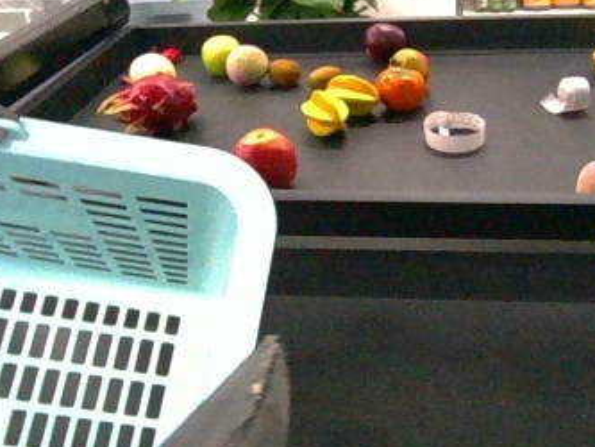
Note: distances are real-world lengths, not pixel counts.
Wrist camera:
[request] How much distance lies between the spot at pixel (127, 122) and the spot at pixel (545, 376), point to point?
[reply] approx 83.2 cm
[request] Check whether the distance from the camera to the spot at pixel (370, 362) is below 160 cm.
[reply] yes
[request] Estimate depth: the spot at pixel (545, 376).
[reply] Approximately 69.0 cm.
